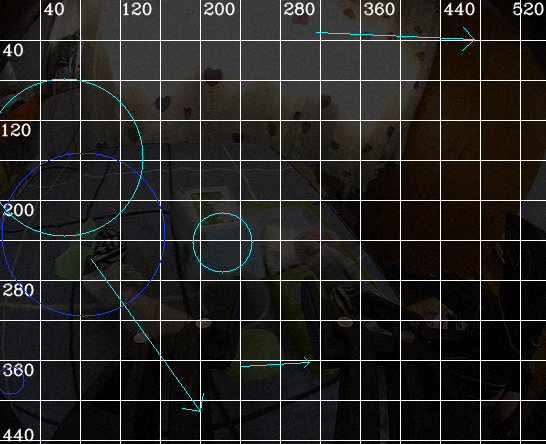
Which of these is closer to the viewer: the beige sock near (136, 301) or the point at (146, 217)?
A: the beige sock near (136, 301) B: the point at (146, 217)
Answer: A
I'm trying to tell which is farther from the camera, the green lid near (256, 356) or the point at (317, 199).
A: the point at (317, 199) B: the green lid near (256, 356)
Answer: A
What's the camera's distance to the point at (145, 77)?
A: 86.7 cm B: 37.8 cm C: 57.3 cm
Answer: B
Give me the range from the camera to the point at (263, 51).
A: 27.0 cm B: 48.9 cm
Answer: B
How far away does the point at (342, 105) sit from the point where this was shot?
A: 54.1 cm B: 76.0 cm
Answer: B
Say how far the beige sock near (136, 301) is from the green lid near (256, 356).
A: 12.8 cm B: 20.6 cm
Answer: A
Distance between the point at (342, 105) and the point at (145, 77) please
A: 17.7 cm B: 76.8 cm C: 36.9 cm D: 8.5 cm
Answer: B
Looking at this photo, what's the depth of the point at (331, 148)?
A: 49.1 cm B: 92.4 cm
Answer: B
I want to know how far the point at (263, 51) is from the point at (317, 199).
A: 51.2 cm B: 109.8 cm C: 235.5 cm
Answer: A
